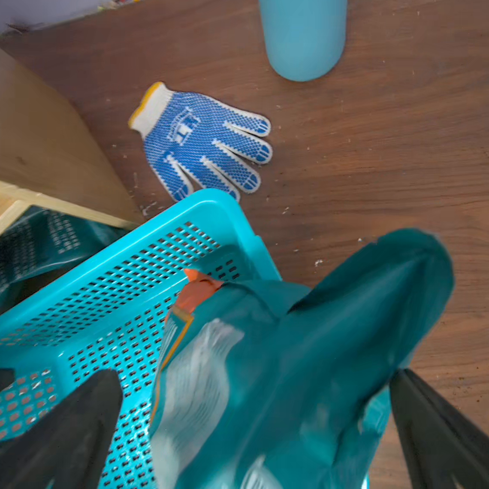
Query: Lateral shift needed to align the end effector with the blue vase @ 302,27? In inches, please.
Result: 2.1 inches right
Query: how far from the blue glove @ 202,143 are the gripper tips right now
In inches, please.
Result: ~13.3 inches
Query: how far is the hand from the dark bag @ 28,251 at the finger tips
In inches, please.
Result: ~12.8 inches
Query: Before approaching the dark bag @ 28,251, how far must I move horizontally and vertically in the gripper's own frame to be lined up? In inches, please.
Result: 9.5 inches left, 2.9 inches down
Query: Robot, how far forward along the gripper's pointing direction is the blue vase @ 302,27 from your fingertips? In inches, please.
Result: ~11.5 inches
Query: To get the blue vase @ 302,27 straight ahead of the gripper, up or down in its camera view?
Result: up
